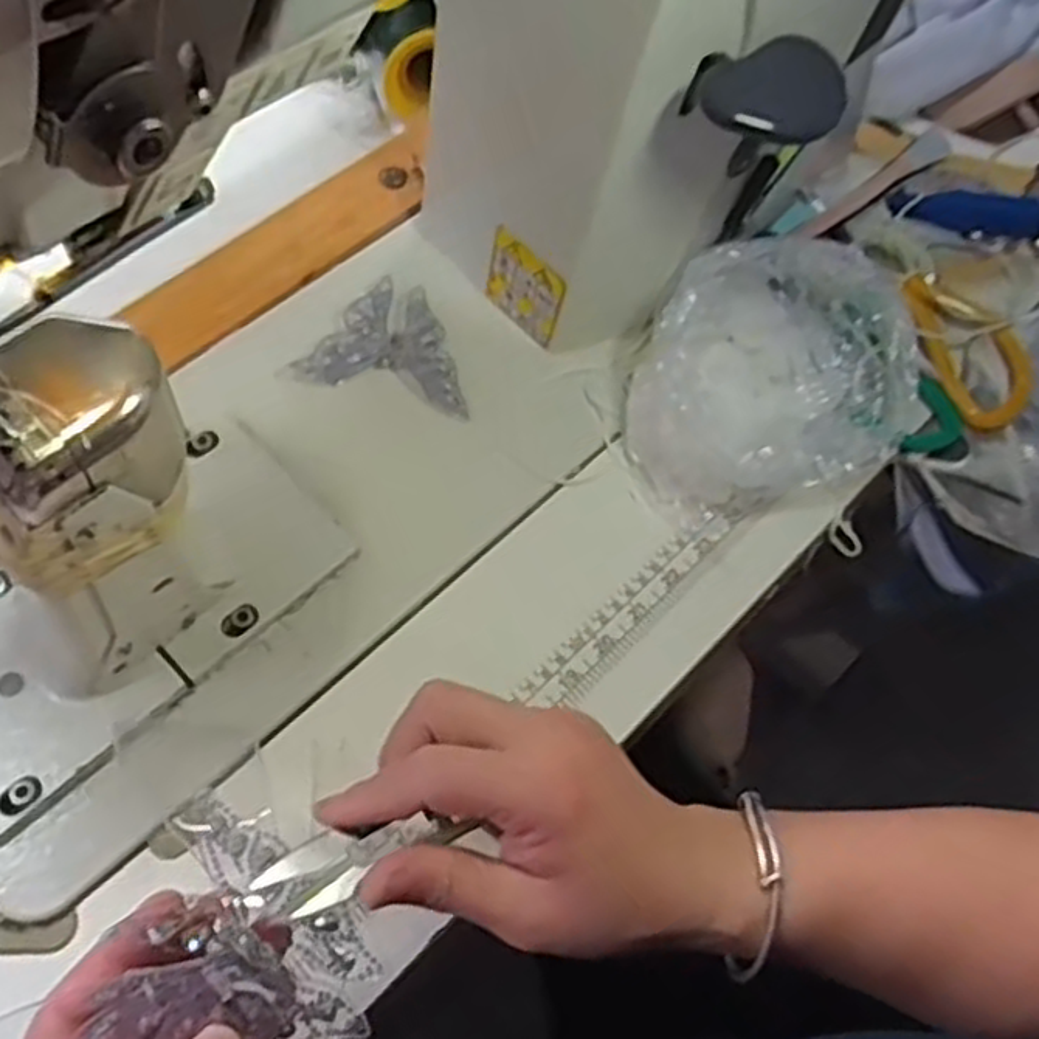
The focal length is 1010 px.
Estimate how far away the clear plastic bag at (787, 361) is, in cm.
51.4
